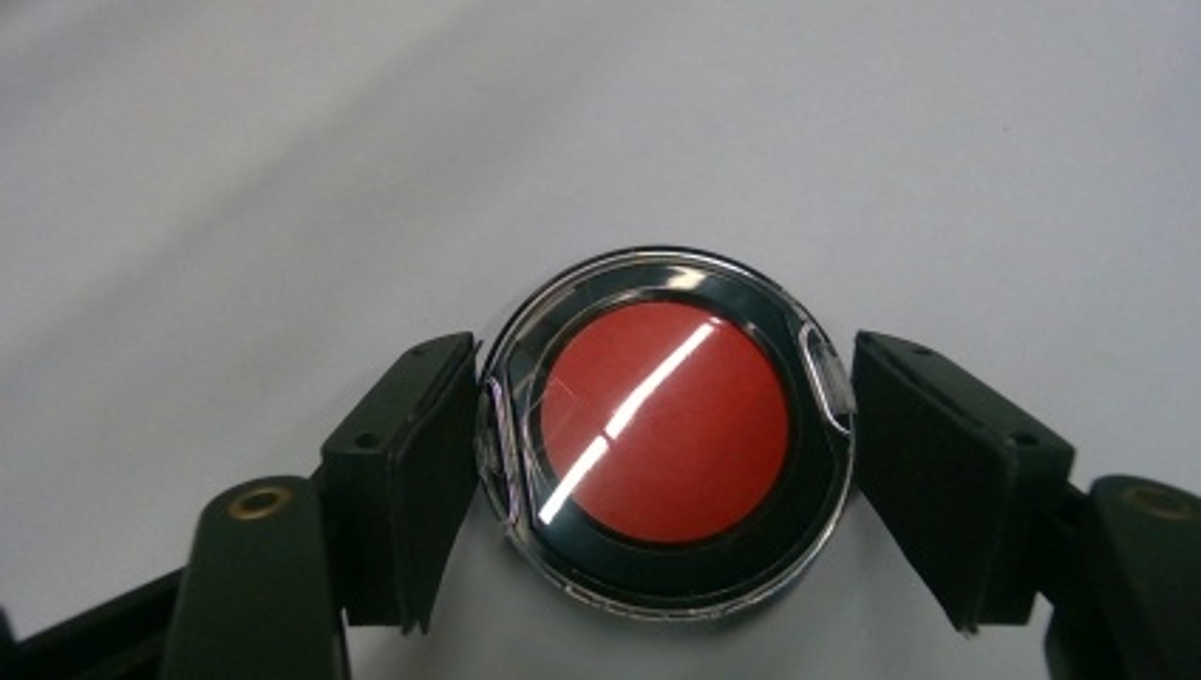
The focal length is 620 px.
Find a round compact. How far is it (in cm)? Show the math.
Location: (669, 403)
Edges: (665, 247), (665, 616)
Size in pixels = 616 − 247 = 369 px
Actual size ≈ 5.1 cm
Distance = focal length × actual size / size in pixels = 620 × 5.1 / 369 = 8.6 cm
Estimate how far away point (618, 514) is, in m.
0.081
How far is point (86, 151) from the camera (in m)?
0.129
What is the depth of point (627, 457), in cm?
8.3
